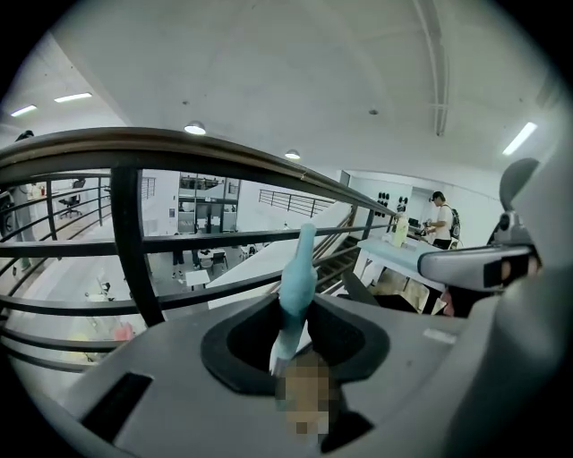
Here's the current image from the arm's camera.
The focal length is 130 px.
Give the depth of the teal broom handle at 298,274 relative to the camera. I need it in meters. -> Close to 0.080 m.
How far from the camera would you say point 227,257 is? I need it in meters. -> About 5.489 m.
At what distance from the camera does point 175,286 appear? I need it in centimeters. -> Roughly 338.0 cm from the viewpoint.
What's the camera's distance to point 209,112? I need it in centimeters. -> It's about 274.4 cm away.
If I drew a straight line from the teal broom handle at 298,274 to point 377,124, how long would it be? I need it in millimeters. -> Roughly 3751 mm in a straight line.
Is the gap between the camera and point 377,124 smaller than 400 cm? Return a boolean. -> true
